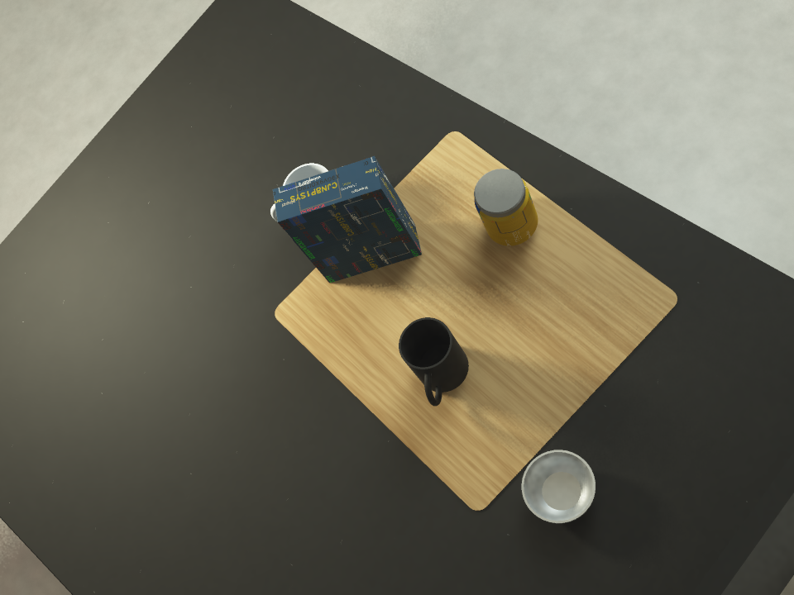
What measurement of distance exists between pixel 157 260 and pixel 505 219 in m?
0.635

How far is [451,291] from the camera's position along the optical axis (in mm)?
1632

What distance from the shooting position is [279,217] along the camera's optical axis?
1505mm

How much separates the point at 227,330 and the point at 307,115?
1.357ft

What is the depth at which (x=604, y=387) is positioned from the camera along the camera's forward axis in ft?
4.946

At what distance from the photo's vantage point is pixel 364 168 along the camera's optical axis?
149.7cm

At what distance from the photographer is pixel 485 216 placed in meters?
1.560

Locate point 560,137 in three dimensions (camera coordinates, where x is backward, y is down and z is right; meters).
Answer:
(-2.422, -0.369, 0.377)

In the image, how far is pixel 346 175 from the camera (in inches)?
59.07

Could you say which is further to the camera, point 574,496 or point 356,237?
point 356,237

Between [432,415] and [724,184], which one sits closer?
[432,415]

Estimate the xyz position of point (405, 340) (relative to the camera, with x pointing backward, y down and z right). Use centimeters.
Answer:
(-152.1, 6.3, 1.3)

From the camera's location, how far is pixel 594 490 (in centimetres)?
142.0

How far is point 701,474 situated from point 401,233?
557 millimetres

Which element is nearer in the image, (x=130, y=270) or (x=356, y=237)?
(x=356, y=237)

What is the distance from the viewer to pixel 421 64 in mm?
2612

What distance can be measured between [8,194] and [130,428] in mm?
1376
